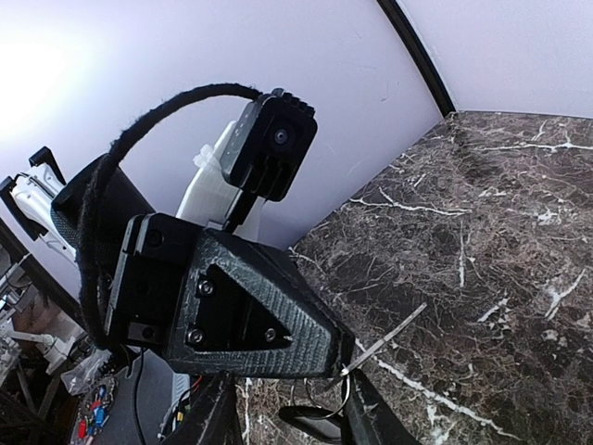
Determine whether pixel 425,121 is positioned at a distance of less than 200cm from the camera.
yes
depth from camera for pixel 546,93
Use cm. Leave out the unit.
41.9
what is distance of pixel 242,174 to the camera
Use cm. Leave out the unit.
15.1
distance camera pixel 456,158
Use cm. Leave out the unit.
51.5
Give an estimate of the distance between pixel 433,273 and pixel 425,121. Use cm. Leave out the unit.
51.3
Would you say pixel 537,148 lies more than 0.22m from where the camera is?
yes
